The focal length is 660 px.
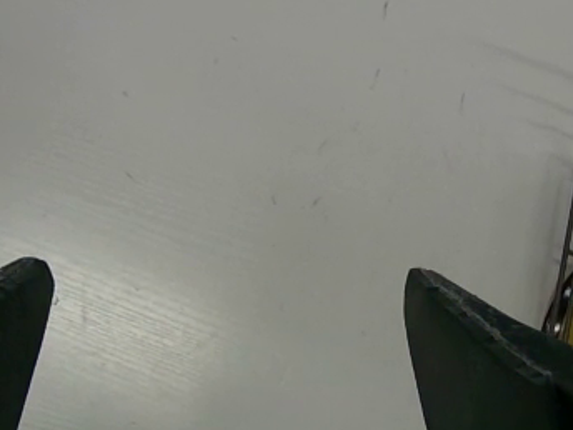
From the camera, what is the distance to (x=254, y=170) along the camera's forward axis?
0.416 m

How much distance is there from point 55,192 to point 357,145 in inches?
7.65

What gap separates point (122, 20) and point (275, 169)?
5.56 inches

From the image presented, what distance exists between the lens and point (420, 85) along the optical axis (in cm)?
45.8

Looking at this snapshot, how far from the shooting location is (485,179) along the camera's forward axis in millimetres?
449

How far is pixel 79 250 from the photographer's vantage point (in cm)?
38.0

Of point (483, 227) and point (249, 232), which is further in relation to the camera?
point (483, 227)

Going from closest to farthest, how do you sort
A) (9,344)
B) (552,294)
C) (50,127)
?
(9,344), (50,127), (552,294)

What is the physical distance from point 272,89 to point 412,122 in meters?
0.098

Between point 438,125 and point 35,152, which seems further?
point 438,125

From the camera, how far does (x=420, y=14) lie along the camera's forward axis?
0.474 meters

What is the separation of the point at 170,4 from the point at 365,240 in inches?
8.03

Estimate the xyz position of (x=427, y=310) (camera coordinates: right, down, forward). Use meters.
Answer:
(0.028, 0.019, 0.132)

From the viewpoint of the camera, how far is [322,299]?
40.3 centimetres

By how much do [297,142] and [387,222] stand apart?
3.06 inches

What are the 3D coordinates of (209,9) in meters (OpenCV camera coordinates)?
(-0.053, -0.140, 0.439)

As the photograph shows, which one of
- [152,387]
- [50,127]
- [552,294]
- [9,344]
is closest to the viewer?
[9,344]

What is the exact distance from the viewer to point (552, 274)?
0.440m

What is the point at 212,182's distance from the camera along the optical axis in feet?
1.339

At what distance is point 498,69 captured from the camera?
47.5 cm

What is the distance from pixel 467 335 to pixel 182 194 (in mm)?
310

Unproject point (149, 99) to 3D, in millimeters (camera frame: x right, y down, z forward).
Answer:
(-88, -74, 414)

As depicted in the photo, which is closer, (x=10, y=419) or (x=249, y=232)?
(x=10, y=419)
